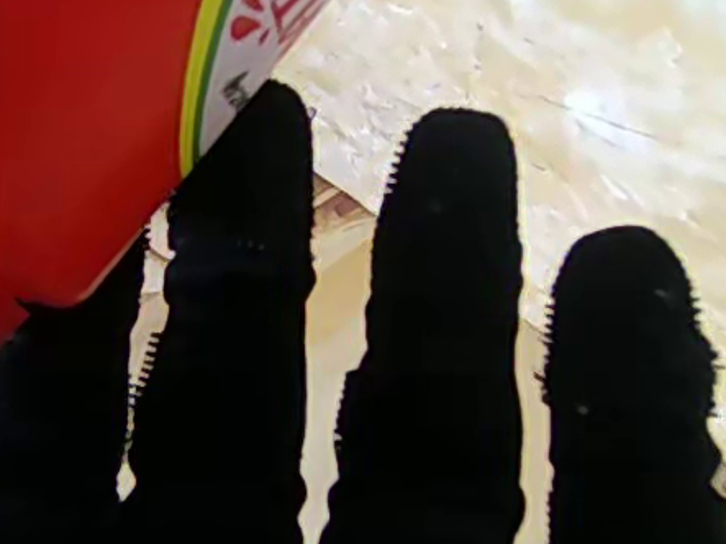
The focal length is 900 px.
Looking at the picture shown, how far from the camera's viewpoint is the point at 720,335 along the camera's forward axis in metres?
0.37

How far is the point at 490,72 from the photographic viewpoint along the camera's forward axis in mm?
352

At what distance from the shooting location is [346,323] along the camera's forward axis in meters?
0.53

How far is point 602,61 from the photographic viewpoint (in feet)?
1.01

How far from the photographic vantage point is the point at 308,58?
0.46 metres

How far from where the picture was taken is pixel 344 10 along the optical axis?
0.40 m

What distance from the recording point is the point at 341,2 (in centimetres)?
39.5

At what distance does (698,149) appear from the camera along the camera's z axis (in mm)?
306
